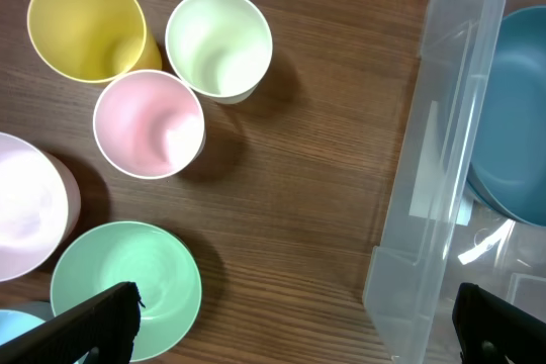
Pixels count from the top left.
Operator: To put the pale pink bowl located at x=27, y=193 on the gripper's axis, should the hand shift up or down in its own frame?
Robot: down
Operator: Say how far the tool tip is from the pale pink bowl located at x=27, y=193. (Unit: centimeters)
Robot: about 31.8 centimeters
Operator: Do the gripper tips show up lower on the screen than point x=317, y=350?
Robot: no
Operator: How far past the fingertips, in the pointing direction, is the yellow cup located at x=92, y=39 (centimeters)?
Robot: about 23.1 centimeters
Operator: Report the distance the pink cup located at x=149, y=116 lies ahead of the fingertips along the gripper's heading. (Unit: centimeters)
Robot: about 22.4 centimeters
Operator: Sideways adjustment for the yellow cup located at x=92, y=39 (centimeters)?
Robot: left 17.5 centimeters
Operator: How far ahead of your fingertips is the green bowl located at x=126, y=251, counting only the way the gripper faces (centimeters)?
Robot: about 17.9 centimeters
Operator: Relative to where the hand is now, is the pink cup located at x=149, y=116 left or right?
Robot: left
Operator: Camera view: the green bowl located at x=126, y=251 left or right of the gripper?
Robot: left
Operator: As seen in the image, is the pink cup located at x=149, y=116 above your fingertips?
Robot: yes
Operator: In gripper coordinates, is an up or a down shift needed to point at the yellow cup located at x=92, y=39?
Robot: up
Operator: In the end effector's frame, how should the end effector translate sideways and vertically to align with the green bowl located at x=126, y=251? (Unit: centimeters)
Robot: left 16.3 centimeters, then down 12.3 centimeters
